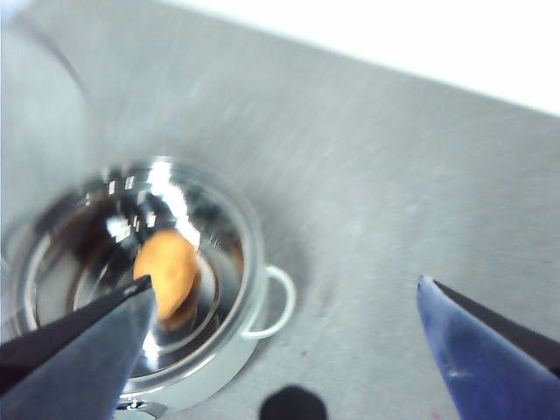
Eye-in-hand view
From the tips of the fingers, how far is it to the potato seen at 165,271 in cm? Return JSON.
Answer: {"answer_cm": 29.9}
